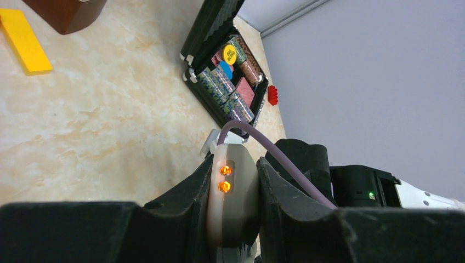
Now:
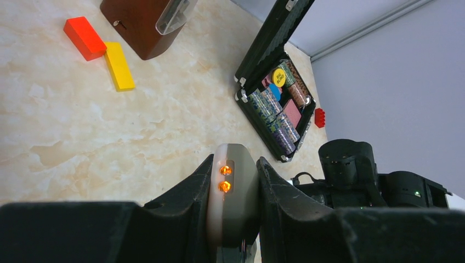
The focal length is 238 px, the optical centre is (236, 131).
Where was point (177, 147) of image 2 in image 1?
[118, 139]
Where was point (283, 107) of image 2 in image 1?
[235, 86]
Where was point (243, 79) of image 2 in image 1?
[190, 57]
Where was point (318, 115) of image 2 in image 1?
[271, 93]
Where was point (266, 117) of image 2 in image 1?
[219, 97]
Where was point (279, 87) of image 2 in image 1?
[230, 65]
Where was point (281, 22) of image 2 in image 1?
out of view
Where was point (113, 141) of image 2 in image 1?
[29, 139]
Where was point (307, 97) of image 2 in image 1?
[260, 75]
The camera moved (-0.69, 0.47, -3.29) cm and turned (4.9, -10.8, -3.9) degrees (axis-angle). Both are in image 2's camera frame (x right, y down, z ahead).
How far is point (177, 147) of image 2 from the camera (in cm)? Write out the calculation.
Same point in image 1: (118, 139)
Lens distortion: small
Corrected for the turn = (118, 139) rotated by (-4.9, 10.8, 3.9) degrees = (168, 152)
Shift in x = 168 - 177 = -9 px, too small to triangulate
Estimated depth ≈ 40.3 cm
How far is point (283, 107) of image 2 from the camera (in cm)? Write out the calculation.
Same point in image 1: (235, 86)
Lens distortion: small
Corrected for the turn = (235, 86) rotated by (-4.9, 10.8, 3.9) degrees = (283, 108)
Shift in y = 108 - 107 = 1 px, too small to triangulate
Estimated depth ≈ 65.5 cm
